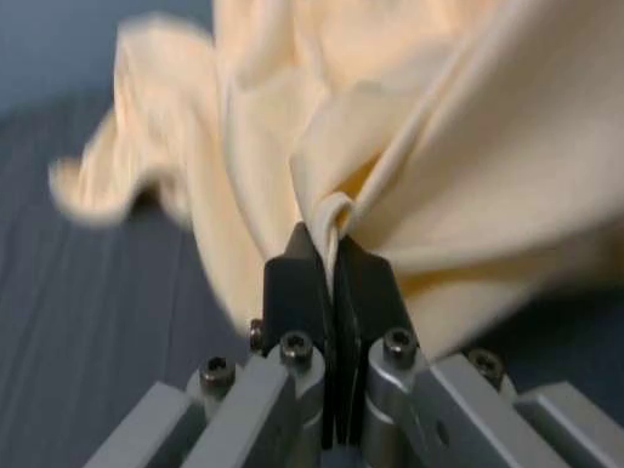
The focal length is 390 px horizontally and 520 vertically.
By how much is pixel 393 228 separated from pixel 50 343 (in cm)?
28.6

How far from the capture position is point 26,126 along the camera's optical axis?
547mm

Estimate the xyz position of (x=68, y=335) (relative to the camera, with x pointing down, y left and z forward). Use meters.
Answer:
(0.060, 0.192, 0.292)

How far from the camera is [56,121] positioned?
528mm

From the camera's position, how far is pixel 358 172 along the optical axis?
0.462 feet

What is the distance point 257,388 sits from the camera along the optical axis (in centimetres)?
7.8

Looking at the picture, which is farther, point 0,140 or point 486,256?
point 0,140

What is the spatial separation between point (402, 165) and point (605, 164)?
71mm

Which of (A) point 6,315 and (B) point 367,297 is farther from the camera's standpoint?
(A) point 6,315

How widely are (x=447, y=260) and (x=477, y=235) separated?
0.043ft

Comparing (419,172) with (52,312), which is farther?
(52,312)

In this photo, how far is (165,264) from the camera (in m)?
0.317

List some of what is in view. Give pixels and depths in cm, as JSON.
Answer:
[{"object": "garment", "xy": [478, 141], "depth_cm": 14.2}]

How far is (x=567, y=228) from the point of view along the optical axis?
14.7 cm

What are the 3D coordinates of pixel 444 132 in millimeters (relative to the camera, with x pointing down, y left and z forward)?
(-25, -44, 136)

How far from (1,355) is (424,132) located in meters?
0.343

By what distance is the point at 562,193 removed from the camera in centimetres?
14.7

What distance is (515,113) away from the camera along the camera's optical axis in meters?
0.141
